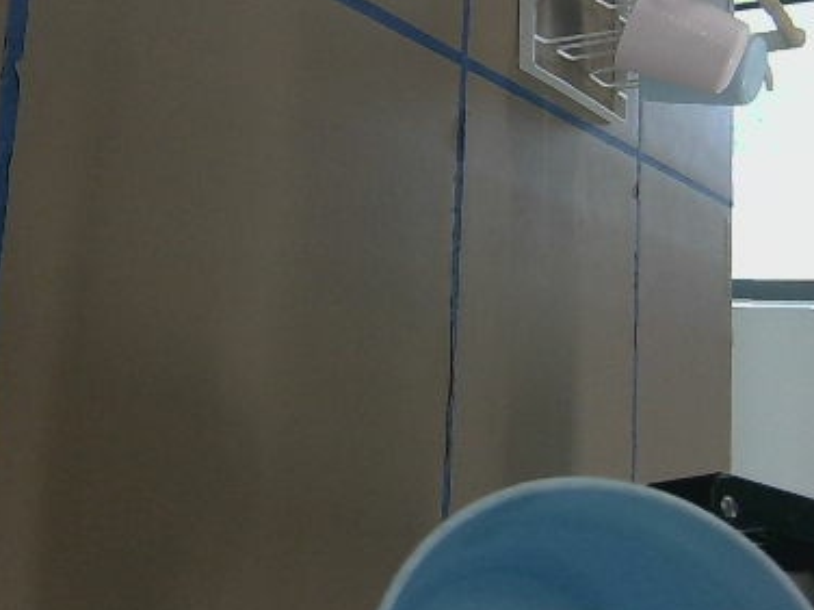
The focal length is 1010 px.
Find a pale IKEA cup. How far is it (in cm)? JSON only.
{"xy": [683, 42], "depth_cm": 76.7}
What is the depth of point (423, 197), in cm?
69.3
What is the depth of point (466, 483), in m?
0.73
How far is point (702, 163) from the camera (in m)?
1.28
